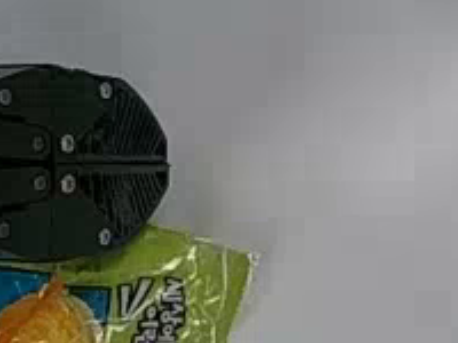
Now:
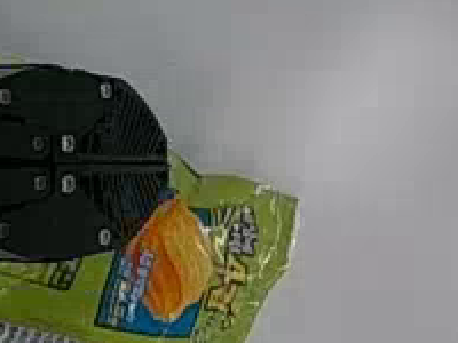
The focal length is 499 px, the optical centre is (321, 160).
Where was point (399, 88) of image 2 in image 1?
[418, 146]
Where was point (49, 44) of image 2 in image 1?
out of view
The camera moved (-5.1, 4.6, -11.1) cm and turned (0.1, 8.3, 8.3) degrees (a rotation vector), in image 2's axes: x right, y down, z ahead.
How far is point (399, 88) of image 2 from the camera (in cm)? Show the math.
In image 1: (418, 146)
Lens distortion: small
Corrected for the turn = (418, 146) rotated by (-0.1, -8.3, -8.3) degrees = (342, 139)
Shift in x = 342 - 399 = -57 px
Pixels from centre = 342 - 321 = 21 px
Depth = (focal length * move right - pixels from centre * move ahead) / shift = (499 * (-5.1) - 21 * (-11.1)) / (-57) = (-2544.9 - (-233.1)) / (-57) = -2311.8 / (-57) = 40.6 cm
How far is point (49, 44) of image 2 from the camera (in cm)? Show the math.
In image 1: out of view, so can't triangulate
Depth: about 24.8 cm
